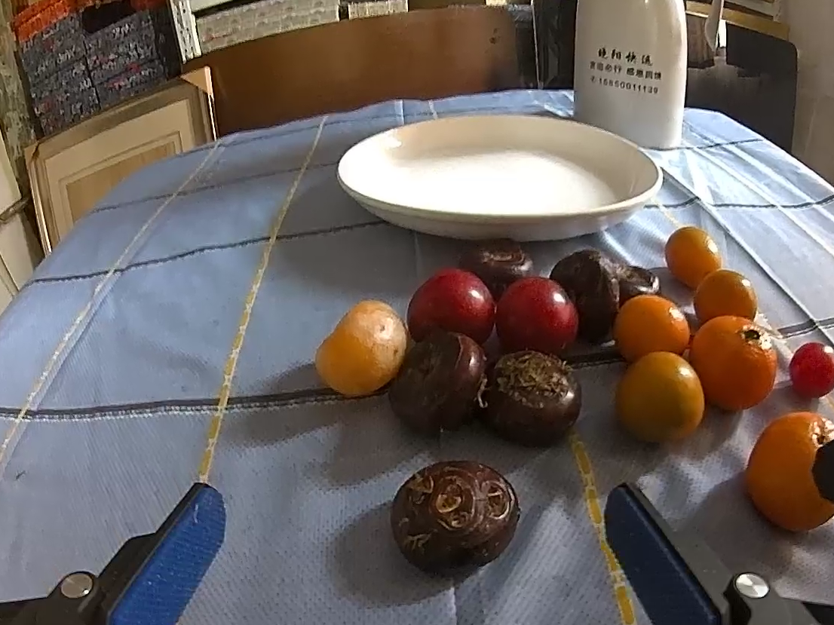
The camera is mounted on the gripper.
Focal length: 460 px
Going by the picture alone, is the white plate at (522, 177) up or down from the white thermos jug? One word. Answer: down
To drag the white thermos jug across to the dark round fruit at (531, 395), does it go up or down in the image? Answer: down
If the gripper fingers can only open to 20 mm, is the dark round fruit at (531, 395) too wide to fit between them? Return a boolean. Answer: True
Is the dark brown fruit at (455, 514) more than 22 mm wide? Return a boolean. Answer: True
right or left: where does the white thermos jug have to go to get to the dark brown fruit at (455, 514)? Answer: left
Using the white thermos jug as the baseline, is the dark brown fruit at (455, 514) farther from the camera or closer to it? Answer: closer
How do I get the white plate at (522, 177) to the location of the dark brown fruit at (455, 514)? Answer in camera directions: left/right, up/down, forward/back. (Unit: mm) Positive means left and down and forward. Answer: (80, 203, -227)
